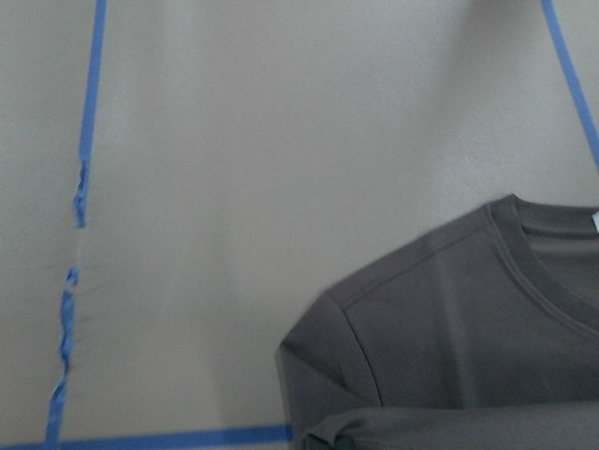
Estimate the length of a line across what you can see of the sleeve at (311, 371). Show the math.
Actual size ≈ 5.4 cm
Edges: (285, 384), (361, 349)
Apparent size = sqrt((361 - 285)^2 + (384 - 349)^2) = 84 px
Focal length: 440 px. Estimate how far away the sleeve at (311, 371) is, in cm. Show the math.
Distance = focal length * actual size / apparent size = 440 * 5.4 / 84 = 28.3 cm
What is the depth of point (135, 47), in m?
0.38
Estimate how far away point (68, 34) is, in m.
0.38
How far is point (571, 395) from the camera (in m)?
0.27
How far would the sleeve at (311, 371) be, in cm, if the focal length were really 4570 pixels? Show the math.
Distance = focal length * actual size / apparent size = 4570 * 5.4 / 84 = 293.8 cm
